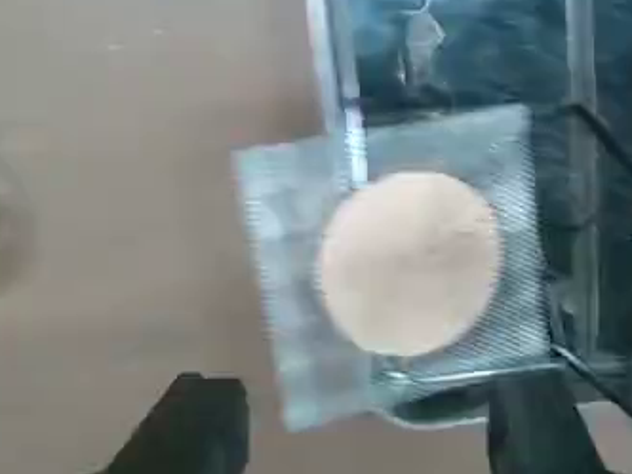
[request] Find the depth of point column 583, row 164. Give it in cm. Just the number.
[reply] 31.9
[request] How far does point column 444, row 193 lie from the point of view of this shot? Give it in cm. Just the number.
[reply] 31.4
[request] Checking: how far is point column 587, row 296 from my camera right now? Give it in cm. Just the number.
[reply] 33.7
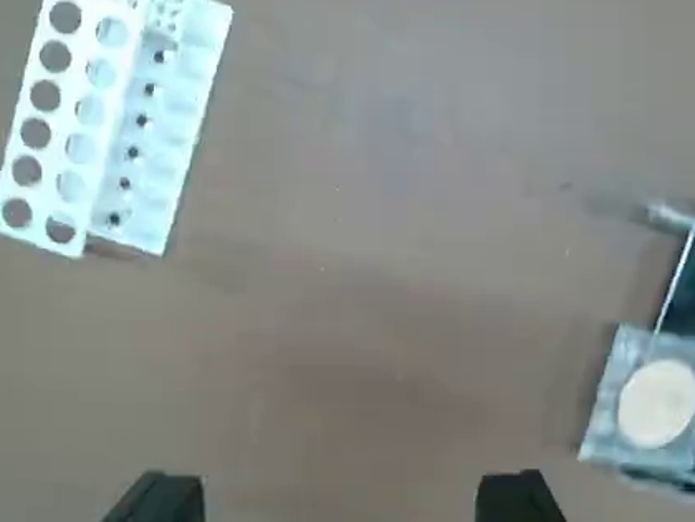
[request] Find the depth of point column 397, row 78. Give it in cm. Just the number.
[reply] 54.6
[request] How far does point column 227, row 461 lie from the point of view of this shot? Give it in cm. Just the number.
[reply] 60.3
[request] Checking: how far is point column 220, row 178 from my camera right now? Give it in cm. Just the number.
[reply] 56.8
